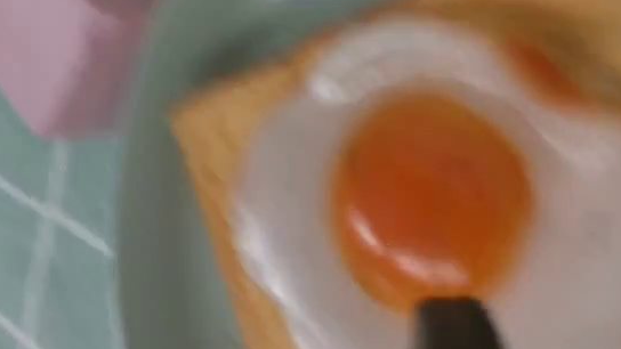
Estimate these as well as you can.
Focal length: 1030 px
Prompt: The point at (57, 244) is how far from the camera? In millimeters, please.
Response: 282 millimeters.

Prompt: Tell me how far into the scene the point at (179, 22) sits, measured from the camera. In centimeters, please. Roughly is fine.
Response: 21 centimeters.

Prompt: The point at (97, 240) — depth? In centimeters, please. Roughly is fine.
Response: 27 centimeters.

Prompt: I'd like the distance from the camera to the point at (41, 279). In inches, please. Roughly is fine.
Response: 11 inches.

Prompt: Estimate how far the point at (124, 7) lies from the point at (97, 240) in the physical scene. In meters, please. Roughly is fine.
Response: 0.09 meters.

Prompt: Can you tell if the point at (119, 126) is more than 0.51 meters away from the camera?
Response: No.

